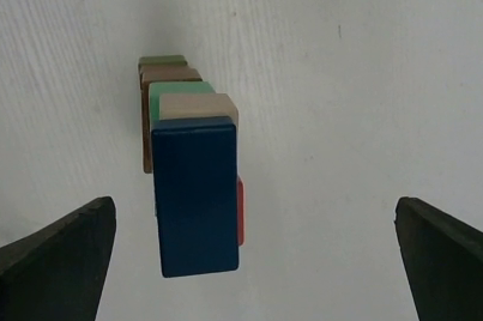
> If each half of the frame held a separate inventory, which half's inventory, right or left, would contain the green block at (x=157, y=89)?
left
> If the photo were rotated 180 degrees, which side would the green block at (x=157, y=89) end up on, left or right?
right
